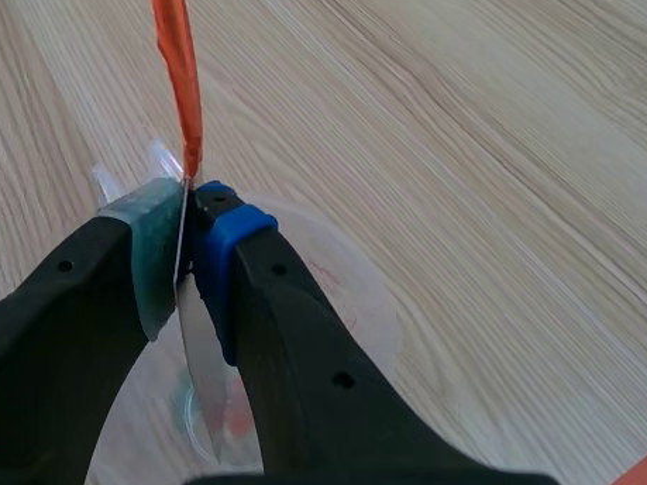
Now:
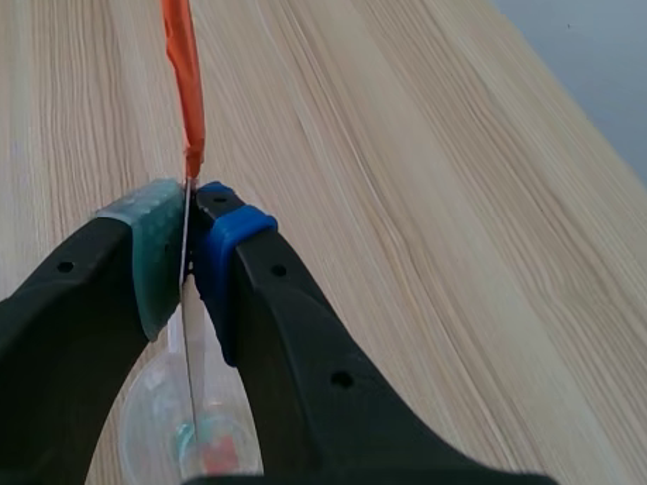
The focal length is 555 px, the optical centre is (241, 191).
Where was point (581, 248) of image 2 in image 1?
[628, 34]
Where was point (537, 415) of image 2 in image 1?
out of view
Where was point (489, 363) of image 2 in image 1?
[569, 187]
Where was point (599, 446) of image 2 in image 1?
out of view
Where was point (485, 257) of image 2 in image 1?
[518, 69]
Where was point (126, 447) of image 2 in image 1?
hidden
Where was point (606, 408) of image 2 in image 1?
out of view
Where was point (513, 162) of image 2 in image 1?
out of view
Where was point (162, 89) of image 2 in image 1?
out of view
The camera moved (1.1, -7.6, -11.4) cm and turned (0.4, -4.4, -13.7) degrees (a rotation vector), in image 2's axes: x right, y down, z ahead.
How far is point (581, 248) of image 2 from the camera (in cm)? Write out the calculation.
Match in image 1: (628, 34)
Lens distortion: too large to triangulate
Depth by eye ≈ 42.6 cm
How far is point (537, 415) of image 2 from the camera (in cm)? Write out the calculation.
Match in image 1: out of view, so can't triangulate
Depth by eye ≈ 35.7 cm
